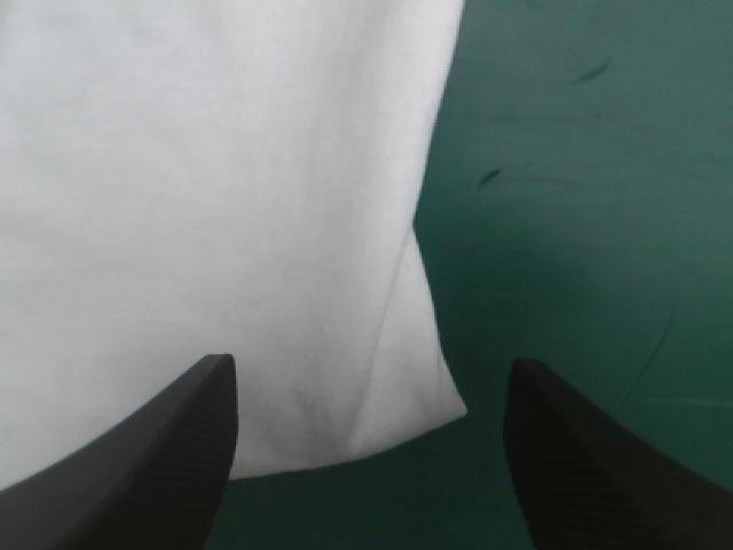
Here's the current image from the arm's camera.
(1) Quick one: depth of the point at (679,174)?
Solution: It's roughly 13.5cm from the lens.
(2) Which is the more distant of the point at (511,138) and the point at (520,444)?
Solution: The point at (511,138) is further away.
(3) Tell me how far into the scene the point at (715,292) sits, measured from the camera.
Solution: About 14.1cm from the camera.
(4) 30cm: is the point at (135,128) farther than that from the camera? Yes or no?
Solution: No.
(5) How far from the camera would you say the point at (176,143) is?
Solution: Maybe 13.0cm.
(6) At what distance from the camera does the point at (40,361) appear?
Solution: 14.5cm, roughly.
